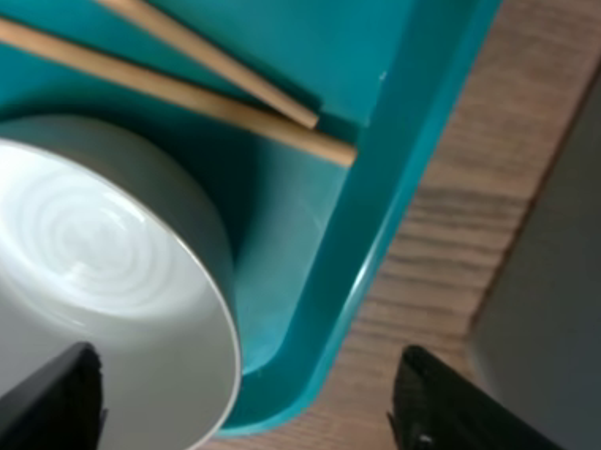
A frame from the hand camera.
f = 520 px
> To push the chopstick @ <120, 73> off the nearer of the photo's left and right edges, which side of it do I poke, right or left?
right
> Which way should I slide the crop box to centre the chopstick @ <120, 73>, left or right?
left
